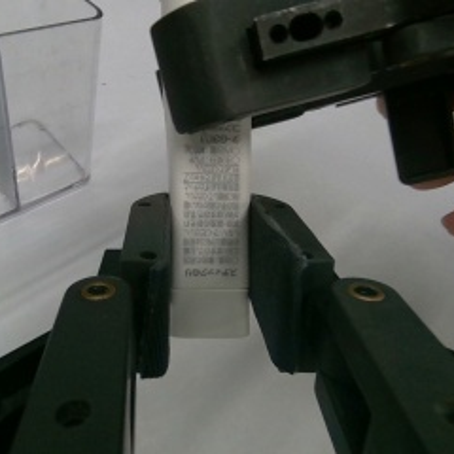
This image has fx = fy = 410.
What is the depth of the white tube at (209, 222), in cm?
10.1
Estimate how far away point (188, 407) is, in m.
0.155
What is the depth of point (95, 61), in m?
0.163
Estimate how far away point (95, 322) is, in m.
0.064
